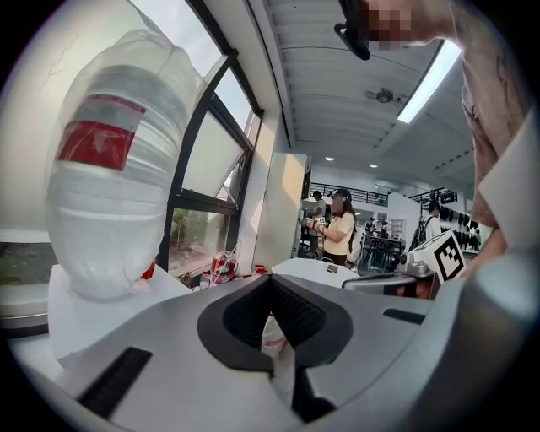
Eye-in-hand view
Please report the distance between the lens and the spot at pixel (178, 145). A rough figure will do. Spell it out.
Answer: Twenty-one centimetres.
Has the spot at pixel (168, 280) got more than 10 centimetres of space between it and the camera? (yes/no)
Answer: Yes.
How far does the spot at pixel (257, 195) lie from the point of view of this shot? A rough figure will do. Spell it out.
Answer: One hundred forty-seven centimetres.
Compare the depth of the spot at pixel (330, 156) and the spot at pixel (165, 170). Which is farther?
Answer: The spot at pixel (330, 156).
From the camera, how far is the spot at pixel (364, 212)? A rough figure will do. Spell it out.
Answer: Five hundred two centimetres.
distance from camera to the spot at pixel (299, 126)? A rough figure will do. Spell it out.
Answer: Two hundred eighteen centimetres.
